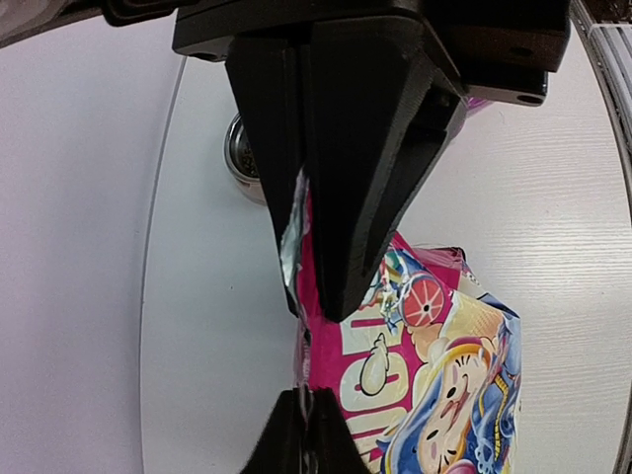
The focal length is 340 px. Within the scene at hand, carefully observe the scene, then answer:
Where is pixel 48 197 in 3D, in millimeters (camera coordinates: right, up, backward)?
(-385, 50, -397)

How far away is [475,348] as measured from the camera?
0.140m

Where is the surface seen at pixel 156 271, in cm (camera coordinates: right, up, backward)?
(-25.3, -6.7, -52.4)

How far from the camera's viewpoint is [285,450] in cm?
6.3

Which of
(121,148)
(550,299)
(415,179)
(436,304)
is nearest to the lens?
(415,179)

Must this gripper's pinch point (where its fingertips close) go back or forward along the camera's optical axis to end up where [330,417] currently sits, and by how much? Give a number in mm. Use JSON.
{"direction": "back", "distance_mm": 18}

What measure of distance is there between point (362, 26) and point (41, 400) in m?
0.576

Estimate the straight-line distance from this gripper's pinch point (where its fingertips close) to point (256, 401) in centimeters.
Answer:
36.0

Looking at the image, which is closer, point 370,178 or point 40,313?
point 370,178

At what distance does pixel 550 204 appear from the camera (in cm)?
30.0

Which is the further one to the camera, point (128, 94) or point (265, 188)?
point (128, 94)

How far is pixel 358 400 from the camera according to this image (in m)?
0.103

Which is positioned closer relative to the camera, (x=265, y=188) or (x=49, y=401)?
(x=265, y=188)

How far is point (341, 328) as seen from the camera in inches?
4.03

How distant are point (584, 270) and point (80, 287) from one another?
26.51 inches

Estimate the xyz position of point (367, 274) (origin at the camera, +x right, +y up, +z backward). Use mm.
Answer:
(18, -12, -97)

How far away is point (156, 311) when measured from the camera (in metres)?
0.508

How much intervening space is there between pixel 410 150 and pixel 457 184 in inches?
11.38

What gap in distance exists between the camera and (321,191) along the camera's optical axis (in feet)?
0.246

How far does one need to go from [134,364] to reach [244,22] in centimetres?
60.6

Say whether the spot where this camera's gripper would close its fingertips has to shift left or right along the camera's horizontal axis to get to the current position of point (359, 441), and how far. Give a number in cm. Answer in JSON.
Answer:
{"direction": "right", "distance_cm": 2.0}

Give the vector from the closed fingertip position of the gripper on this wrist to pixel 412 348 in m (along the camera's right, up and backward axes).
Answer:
(0.041, 0.008, -0.026)

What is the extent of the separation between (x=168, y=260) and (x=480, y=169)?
18.52 inches

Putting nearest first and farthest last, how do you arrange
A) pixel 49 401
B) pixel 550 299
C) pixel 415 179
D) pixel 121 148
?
pixel 415 179 → pixel 550 299 → pixel 49 401 → pixel 121 148

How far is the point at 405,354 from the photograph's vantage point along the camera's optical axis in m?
0.117

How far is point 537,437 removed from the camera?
25.4cm

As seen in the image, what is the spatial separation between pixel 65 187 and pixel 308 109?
1.694 ft
